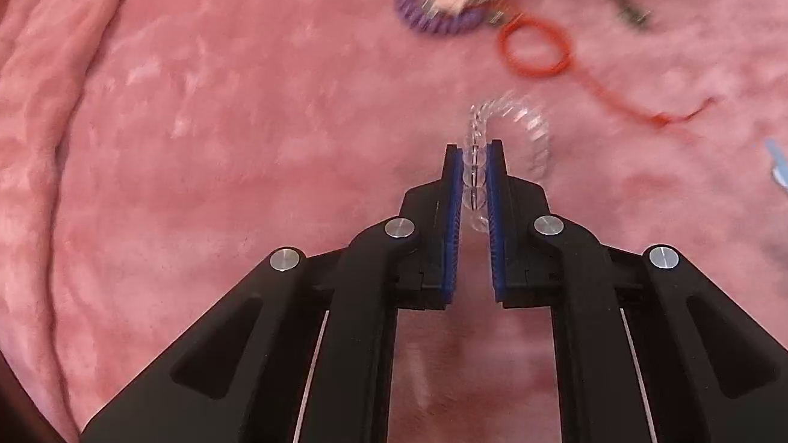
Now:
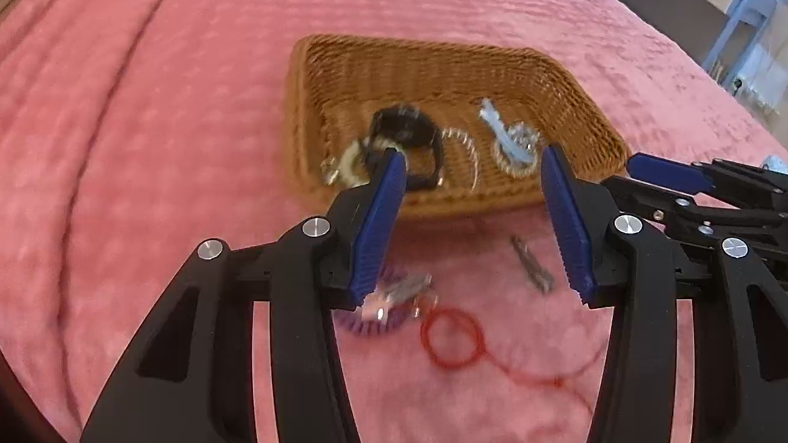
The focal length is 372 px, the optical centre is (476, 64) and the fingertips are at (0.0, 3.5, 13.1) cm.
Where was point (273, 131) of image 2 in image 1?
out of view
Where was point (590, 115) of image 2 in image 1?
out of view
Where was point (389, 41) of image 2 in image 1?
out of view
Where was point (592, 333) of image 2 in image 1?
[697, 82]
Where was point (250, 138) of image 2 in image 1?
out of view
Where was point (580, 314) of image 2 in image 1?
[683, 59]
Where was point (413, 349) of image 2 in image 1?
[489, 54]
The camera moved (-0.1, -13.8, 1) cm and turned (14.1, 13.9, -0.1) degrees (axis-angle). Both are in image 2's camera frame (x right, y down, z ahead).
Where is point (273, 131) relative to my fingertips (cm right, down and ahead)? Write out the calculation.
Same point in image 1: out of view, so can't triangulate
Depth ~ 28.5 cm
Right of the camera ~ -17.6 cm
Down from the camera ~ 5.8 cm
From the fingertips = (right, down, depth) - fingertips = (-17.6, 5.8, 28.5) - (0.0, 3.5, 13.1) = (-17.6, 2.3, 15.4) cm
Would the fingertips close on that exact spot? no
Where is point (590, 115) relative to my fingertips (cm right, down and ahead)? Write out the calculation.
Same point in image 1: out of view, so can't triangulate
Depth ~ 36.4 cm
Right of the camera ~ 11.7 cm
Down from the camera ~ 5.3 cm
From the fingertips = (right, down, depth) - fingertips = (11.7, 5.3, 36.4) - (0.0, 3.5, 13.1) = (11.7, 1.8, 23.3) cm
Would the fingertips close on that exact spot? no
